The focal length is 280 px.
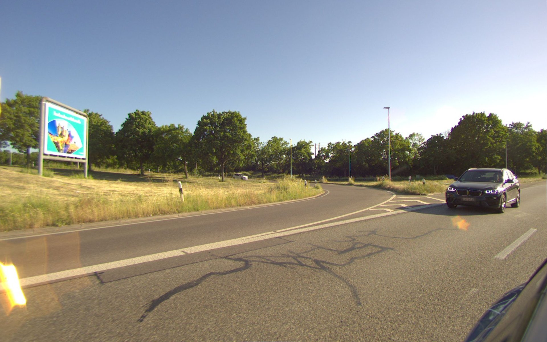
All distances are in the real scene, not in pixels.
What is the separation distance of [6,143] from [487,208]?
234ft

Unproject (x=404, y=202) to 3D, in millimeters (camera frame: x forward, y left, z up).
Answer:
(12661, -6013, -1488)

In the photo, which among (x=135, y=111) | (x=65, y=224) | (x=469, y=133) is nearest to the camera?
(x=65, y=224)

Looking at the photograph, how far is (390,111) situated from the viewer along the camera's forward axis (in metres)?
31.7

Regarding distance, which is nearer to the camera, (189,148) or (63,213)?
(63,213)

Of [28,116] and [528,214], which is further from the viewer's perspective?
[28,116]

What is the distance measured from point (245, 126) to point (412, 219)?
48.5m

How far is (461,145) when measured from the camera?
2990 inches

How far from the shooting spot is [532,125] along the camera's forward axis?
247 feet

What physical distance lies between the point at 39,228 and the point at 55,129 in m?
29.2

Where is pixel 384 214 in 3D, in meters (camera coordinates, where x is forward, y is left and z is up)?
(9.20, -3.72, -1.46)

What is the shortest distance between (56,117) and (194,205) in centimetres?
2837

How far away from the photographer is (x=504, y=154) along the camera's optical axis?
235 ft

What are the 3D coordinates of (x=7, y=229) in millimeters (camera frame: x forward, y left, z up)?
(6698, 6208, -1409)

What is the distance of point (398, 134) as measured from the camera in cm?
7555

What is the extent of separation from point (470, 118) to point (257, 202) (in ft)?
263

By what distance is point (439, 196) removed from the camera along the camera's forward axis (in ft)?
50.2

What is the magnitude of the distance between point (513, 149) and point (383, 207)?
86941mm

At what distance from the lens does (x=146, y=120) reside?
204 ft

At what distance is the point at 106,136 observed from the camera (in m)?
62.3

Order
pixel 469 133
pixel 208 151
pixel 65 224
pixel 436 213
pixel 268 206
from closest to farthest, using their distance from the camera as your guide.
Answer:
pixel 65 224, pixel 436 213, pixel 268 206, pixel 208 151, pixel 469 133

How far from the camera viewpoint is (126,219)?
8641 mm

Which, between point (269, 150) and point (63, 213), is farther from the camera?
point (269, 150)
